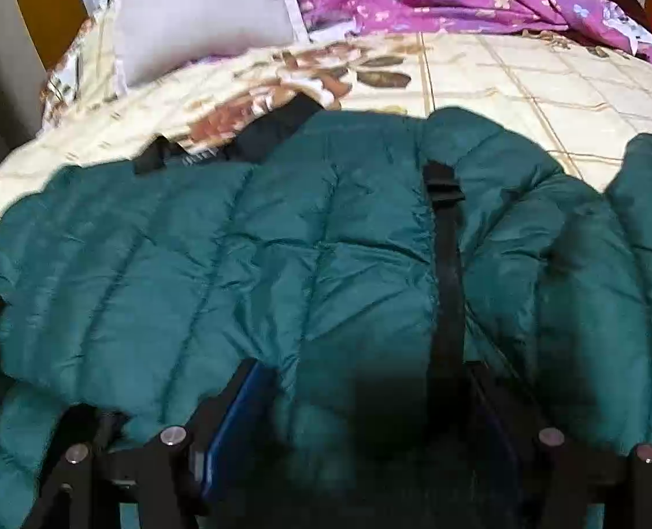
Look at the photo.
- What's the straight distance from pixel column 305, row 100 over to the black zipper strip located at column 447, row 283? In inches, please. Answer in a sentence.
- Going straight from pixel column 305, row 100 to the black zipper strip located at column 447, row 283 covers 8 inches.
